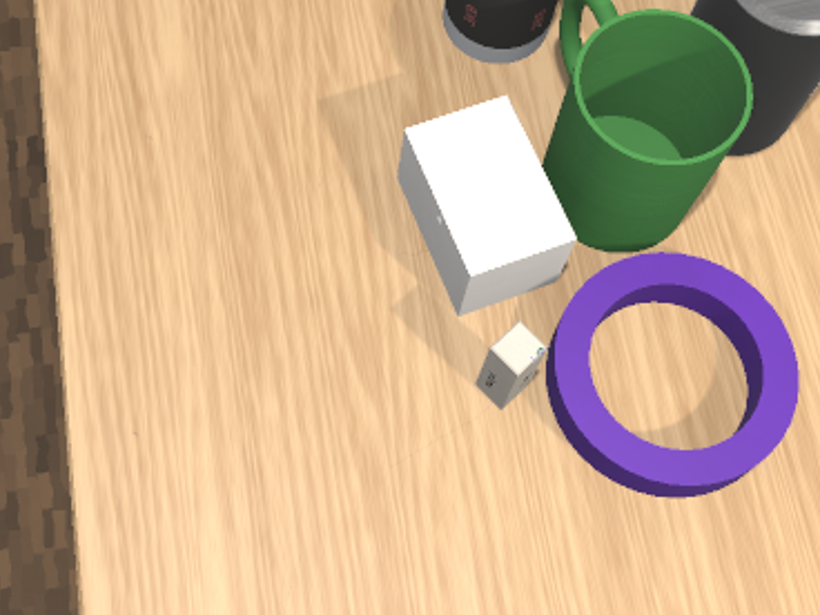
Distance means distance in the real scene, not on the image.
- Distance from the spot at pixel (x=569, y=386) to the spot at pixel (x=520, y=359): 40 mm
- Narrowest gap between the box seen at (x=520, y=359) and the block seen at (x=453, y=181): 26 mm
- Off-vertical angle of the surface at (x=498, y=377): 0°
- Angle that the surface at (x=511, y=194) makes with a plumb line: 90°
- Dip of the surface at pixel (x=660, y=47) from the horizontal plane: 89°
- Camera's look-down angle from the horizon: 70°
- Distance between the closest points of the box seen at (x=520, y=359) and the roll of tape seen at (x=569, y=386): 8 mm
